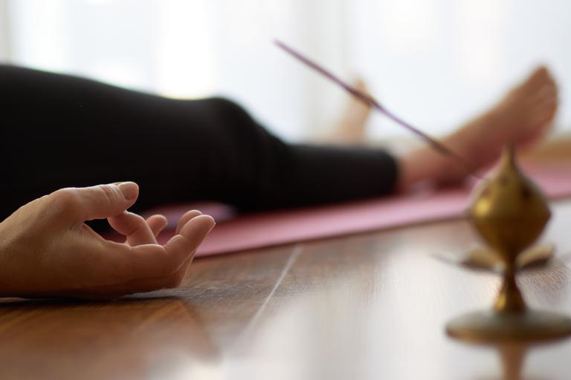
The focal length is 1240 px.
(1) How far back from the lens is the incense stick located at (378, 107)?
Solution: 94.6 cm.
